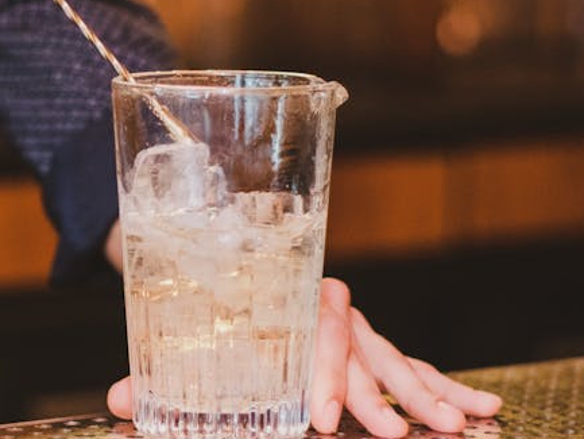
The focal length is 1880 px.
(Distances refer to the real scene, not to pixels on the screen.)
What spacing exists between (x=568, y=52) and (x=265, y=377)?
263cm

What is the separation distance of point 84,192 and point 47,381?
133 cm

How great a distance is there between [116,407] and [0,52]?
47 cm

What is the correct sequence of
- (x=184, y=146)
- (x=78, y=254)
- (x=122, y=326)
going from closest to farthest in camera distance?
(x=184, y=146) → (x=78, y=254) → (x=122, y=326)

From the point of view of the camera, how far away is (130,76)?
1.06 m

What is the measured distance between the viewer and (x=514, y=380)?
1.27 m

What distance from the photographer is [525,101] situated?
3144 mm

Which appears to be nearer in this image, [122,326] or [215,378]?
[215,378]

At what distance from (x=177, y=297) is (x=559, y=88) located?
89.2 inches

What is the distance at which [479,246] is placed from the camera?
10.2ft

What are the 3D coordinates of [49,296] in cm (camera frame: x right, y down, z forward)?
(-35, 11, 269)

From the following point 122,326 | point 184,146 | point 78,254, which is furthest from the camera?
point 122,326

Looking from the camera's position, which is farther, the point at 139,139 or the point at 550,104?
the point at 550,104

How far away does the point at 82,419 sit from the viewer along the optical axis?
44.5 inches

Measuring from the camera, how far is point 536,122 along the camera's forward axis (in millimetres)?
3141

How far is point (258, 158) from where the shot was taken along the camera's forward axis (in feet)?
3.32

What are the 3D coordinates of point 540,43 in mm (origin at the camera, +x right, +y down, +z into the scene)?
(468, -332, 3602)

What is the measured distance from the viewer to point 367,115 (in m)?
2.96

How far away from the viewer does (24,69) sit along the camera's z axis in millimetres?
1488

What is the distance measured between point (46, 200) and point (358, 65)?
6.42ft

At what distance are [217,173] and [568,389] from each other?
0.34 metres

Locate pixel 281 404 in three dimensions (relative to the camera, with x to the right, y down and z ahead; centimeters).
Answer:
(-1, 10, 107)
